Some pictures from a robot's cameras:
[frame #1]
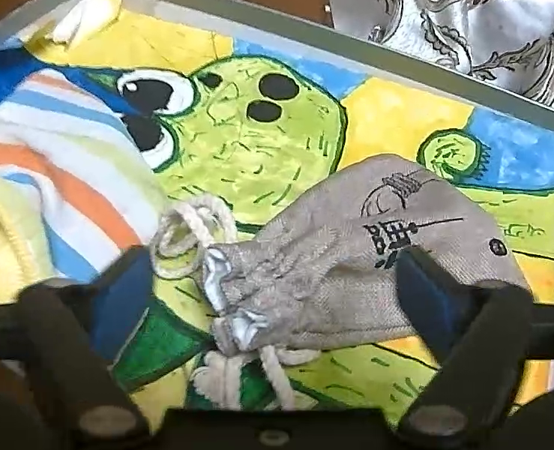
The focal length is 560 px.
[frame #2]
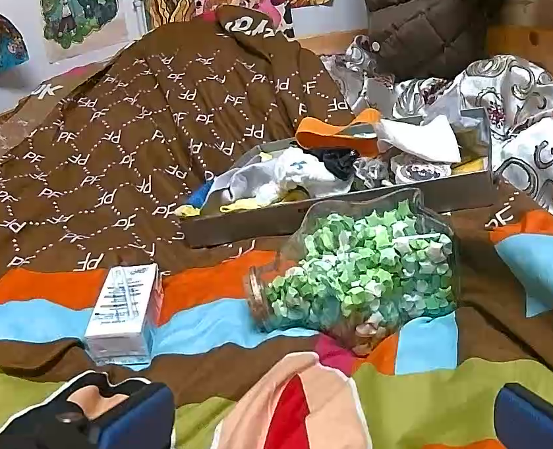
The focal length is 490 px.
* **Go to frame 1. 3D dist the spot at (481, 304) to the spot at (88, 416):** 69 mm
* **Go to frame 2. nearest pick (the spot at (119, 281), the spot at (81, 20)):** the spot at (119, 281)
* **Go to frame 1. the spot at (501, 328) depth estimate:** 83 mm
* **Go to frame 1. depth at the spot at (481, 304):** 96 mm
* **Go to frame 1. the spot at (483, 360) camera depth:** 74 mm
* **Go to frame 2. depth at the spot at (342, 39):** 1438 mm
